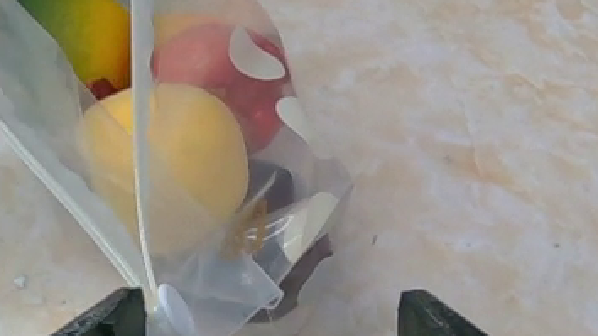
To line the gripper up with the food near (x=76, y=14), it needs to move 3 inches left.
The remaining forward travel before the fingers are even with the food near (x=76, y=14) is 7 inches.
